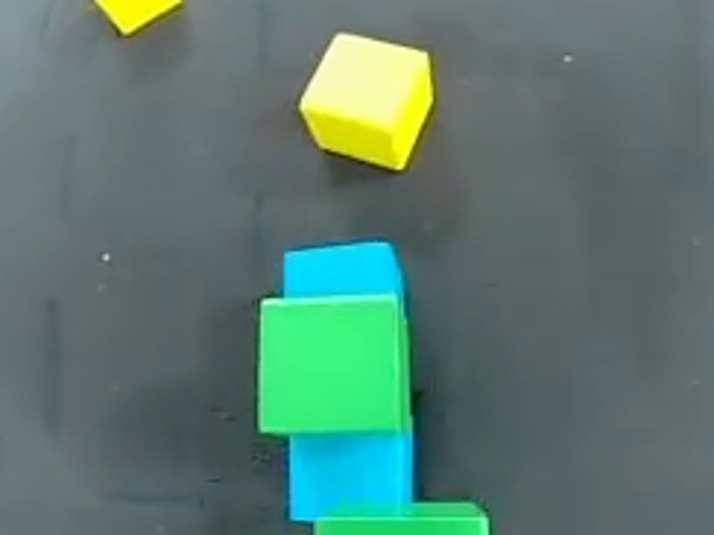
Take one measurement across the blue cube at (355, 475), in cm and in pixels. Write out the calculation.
Real span: about 3.2 cm
Endpoints: (289, 478), (412, 474)
Span in the image = sqrt((412 - 289)^2 + (478 - 474)^2) = 123 px
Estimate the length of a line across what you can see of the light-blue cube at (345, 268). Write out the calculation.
Real span: about 3.1 cm
Endpoints: (285, 267), (399, 270)
Span in the image = sqrt((399 - 285)^2 + (270 - 267)^2) = 114 px
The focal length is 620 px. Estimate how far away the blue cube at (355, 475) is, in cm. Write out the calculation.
Distance = focal length * real span / span in the image = 620 * 3.2 / 123 = 16.1 cm
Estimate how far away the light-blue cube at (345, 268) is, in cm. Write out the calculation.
Distance = focal length * real span / span in the image = 620 * 3.1 / 114 = 16.9 cm
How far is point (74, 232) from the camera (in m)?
0.209
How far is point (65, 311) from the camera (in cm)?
20.4
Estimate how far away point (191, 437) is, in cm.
19.2
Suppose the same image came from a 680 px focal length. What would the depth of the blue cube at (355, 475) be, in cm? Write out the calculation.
Distance = focal length * real span / span in the image = 680 * 3.2 / 123 = 17.7 cm
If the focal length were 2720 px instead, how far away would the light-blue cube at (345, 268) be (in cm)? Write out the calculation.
Distance = focal length * real span / span in the image = 2720 * 3.1 / 114 = 74.0 cm
